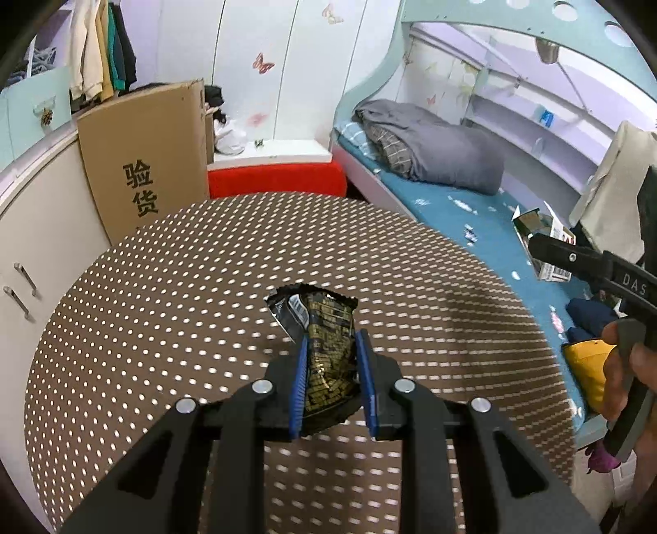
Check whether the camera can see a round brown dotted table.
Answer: yes
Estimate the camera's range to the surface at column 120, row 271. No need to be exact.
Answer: about 8 inches
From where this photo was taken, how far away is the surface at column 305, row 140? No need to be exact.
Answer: about 57 inches
